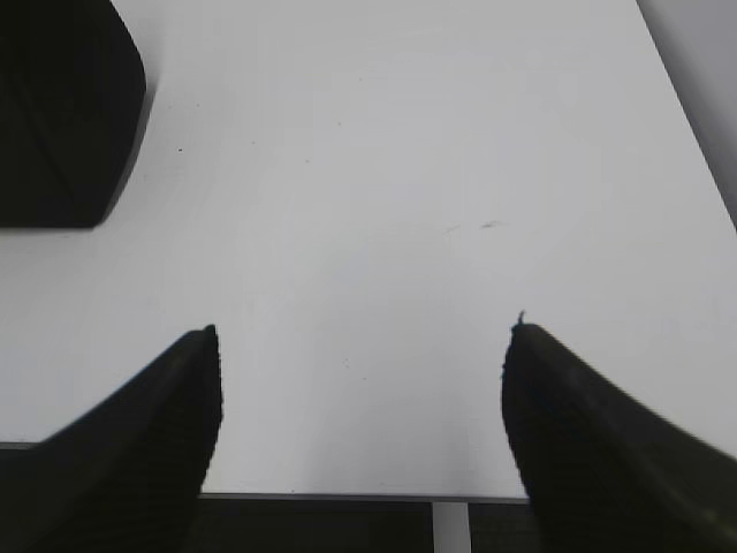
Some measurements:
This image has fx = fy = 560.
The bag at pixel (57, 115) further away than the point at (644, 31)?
no

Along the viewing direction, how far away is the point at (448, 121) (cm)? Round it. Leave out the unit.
46

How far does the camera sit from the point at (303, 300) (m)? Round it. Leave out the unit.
0.37

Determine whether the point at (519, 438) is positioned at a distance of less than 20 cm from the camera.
yes

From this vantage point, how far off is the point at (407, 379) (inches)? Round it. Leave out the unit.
13

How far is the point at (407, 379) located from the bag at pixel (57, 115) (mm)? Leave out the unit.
261

